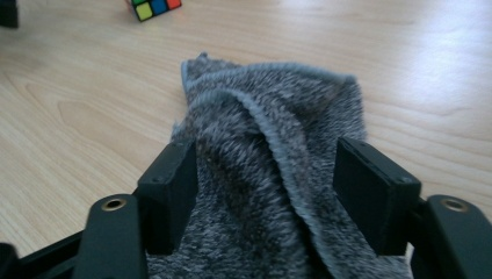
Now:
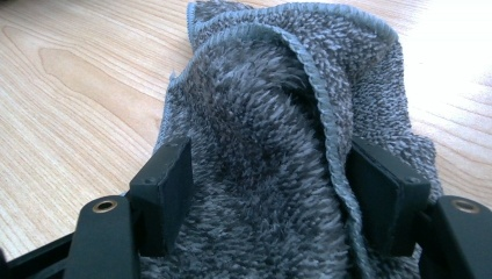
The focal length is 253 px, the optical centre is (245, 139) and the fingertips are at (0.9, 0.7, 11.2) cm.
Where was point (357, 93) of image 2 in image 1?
[326, 129]
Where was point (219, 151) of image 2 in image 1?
[214, 186]
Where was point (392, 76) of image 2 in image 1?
[353, 113]
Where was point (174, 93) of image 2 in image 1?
[177, 139]
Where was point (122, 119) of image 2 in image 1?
[131, 161]
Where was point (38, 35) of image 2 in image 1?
[57, 90]
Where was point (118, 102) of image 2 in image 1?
[127, 147]
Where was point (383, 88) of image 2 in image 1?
[346, 124]
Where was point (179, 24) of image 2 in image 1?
[176, 74]
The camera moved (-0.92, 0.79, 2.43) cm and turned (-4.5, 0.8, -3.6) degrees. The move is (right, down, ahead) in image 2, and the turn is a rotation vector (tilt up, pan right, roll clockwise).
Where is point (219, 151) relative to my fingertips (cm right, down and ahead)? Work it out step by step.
Same point in image 1: (214, 186)
Lens distortion: small
Corrected for the turn = (214, 186) rotated by (4.5, -0.8, 3.6) degrees = (209, 164)
Disparity in y = 164 - 151 = 13 px
Pixels from centre = 164 - 139 = 25 px
Depth = (focal length × move down - pixels from centre × move ahead) / disparity = (253 × 0.79 - 25 × 2.43) / 13 = (199.87 - 60.75) / 13 = 139.12 / 13 = 10.7 cm
Right of the camera = (x - centre x) × depth / focal length = (219 - 245) × 10.7 / 253 = -1.1 cm
Down from the camera = (y - centre y) × depth / focal length = (151 - 139) × 10.7 / 253 = 0.5 cm
Offset = (right, down, depth) - fingertips = (-1.1, 0.5, 10.7) - (0.9, 0.7, 11.2) = (-2.0, -0.2, -0.5) cm
Between the fingers? yes
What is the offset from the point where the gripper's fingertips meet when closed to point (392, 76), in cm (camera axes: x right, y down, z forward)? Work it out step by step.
Same point in image 1: (353, 113)
Lens distortion: small
Corrected for the turn = (353, 113) rotated by (4.5, -0.8, 3.6) degrees = (352, 100)
Disparity in x = 352 - 392 = -40 px
Pixels from centre = 352 - 245 = 107 px
Depth = (focal length × move right - pixels from centre × move ahead) / disparity = (253 × (-0.92) - 107 × 2.43) / (-40) = (-232.76 - 260.01) / (-40) = -492.77 / (-40) = 12.3 cm
Right of the camera = (x - centre x) × depth / focal length = (392 - 245) × 12.3 / 253 = 7.1 cm
Down from the camera = (y - centre y) × depth / focal length = (76 - 139) × 12.3 / 253 = -3.1 cm
Offset = (right, down, depth) - fingertips = (7.1, -3.1, 12.3) - (0.9, 0.7, 11.2) = (6.2, -3.8, 1.1) cm
Between the fingers? no
